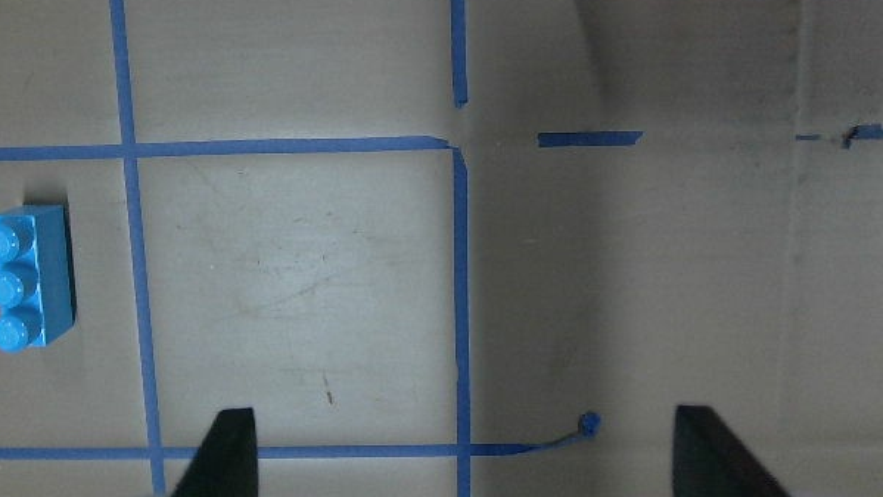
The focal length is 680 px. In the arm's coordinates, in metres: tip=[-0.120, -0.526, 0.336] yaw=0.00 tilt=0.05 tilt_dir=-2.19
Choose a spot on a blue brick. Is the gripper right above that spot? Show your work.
Blue brick: pixel (30, 282)
Going straight down, the gripper lands at: (446, 179)
Offset right in the picture ≈ -0.293 m
Offset up in the picture ≈ -0.067 m
Picture right, in the arm's axes = (cos(yaw), sin(yaw)) = (cos(0.00), sin(0.00)) = (1.000, 0.000)
Picture up, in the arm's axes = (-sin(yaw), cos(yaw)) = (0.000, 1.000)
Move = offset right · picture right + offset up · picture up = -0.293 · (1.000, 0.000) + (-0.067) · (0.000, 1.000) = (-0.293, -0.067) m
Target = tip + move = (-0.120, -0.526) + (-0.293, -0.067) = (-0.413, -0.593) m
Distance to move = √((-0.293)² + (-0.067)²) = 0.301 m
Lined up (within 0.02 m)? 0.301 ≥ 0.02, so no
